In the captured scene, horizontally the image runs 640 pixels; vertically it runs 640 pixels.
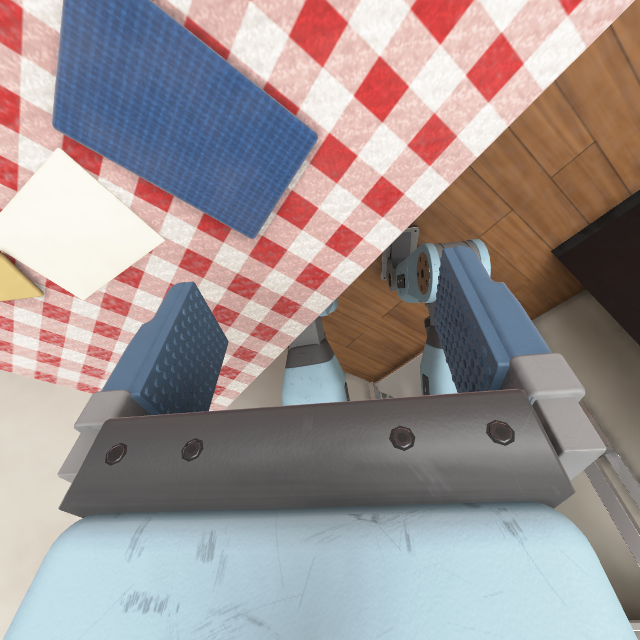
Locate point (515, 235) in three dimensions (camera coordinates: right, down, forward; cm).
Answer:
(71.9, -31.1, 114.4)

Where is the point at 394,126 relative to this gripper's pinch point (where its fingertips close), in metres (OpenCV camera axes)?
(0.052, -0.126, 0.085)

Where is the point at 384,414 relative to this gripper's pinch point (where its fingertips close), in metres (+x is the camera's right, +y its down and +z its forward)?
(0.013, 0.027, -0.067)

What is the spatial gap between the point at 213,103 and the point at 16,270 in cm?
25.1

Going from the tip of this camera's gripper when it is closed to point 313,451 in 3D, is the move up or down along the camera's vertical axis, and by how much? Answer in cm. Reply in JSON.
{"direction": "down", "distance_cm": 3.4}

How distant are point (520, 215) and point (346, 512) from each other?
1.308m

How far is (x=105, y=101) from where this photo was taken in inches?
7.72

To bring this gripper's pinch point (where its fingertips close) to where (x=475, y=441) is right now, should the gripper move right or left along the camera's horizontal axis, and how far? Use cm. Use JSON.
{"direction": "right", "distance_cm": 2.9}

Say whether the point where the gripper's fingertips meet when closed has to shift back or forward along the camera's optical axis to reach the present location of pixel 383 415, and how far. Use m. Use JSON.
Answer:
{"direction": "back", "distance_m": 0.068}

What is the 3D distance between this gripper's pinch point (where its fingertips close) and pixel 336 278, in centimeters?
18.4

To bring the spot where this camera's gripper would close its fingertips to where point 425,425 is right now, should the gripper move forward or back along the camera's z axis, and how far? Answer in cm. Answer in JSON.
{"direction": "back", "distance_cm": 7.0}

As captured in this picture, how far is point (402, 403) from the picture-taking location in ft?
0.212

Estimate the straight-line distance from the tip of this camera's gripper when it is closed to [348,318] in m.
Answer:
1.318

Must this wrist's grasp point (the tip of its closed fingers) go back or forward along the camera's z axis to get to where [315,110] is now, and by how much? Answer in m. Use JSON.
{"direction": "forward", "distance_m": 0.077}

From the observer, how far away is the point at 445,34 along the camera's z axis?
18.2 centimetres

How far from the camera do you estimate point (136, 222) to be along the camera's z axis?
26.2 cm

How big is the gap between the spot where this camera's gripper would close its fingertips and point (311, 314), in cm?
21.6

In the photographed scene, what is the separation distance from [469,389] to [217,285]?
270 millimetres

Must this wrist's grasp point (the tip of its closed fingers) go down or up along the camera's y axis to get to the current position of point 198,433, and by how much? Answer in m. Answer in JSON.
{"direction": "down", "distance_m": 0.033}

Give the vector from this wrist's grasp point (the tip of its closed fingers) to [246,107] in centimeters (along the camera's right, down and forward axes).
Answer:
(-4.7, -12.8, 6.8)
